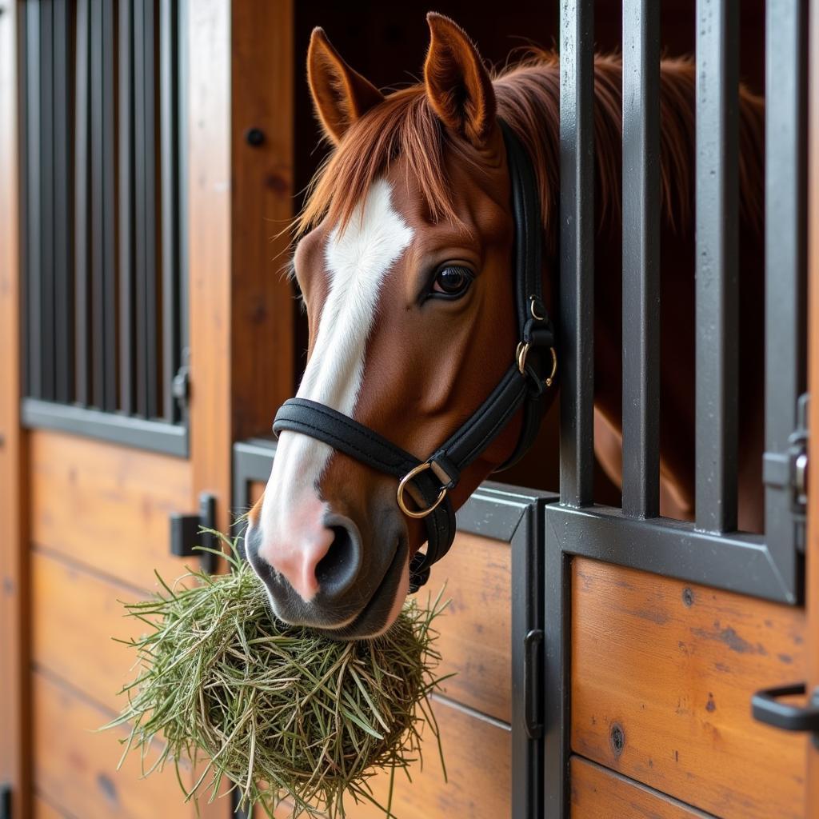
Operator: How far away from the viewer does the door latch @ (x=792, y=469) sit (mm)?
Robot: 1506 millimeters
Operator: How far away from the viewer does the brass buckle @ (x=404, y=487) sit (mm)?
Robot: 1705 millimeters
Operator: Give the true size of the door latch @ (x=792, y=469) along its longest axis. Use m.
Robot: 0.157 meters
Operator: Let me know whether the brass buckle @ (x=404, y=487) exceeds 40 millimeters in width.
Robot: Yes
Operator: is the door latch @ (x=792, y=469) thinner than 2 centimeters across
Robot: No
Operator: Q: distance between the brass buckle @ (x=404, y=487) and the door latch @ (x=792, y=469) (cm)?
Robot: 44.9 centimeters
